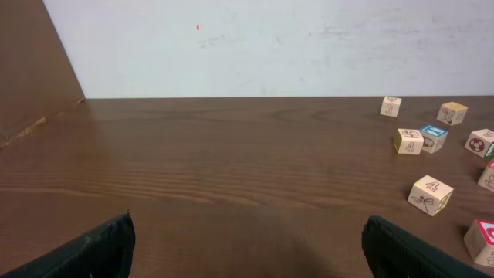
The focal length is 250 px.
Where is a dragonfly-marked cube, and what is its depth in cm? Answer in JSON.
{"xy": [431, 192], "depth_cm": 28.1}
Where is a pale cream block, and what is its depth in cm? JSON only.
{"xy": [451, 113], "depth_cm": 44.4}
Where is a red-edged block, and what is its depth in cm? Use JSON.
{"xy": [479, 236], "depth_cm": 23.5}
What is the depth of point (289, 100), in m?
0.594
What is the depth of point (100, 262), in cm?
7.6
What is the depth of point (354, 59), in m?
0.541
